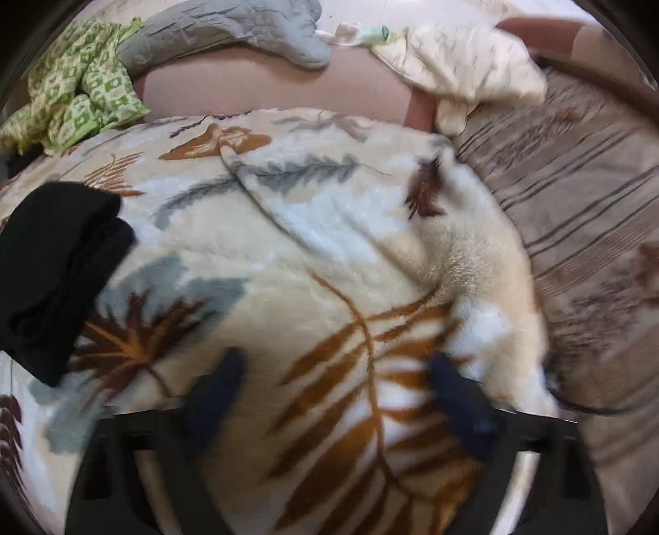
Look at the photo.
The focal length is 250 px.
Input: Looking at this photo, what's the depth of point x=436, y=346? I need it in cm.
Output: 11.6
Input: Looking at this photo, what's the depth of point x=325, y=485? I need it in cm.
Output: 7.6
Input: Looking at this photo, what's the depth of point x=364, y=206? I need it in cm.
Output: 19.3
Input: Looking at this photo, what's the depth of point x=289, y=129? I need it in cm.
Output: 30.4
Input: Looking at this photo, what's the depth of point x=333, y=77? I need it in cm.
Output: 36.8
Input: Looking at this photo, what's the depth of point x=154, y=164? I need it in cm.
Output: 21.5
